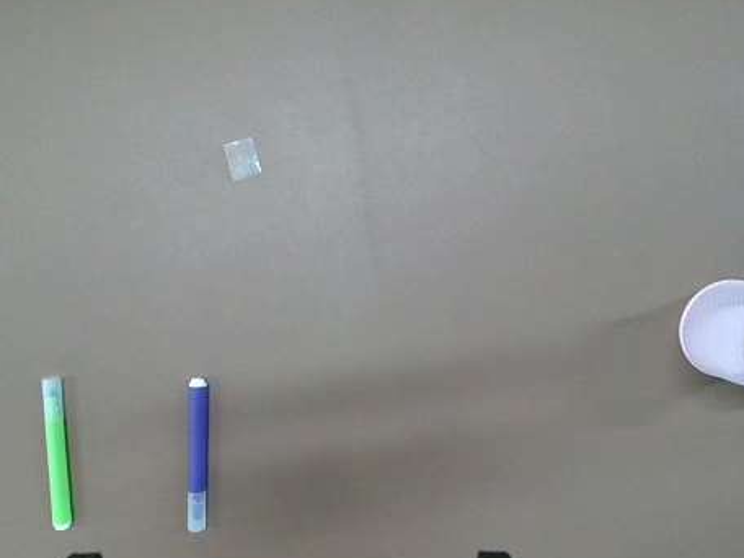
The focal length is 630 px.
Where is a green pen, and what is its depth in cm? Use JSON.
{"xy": [53, 385], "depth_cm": 52.9}
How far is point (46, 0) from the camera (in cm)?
49.6
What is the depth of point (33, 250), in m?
0.520
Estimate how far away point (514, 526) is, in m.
0.541
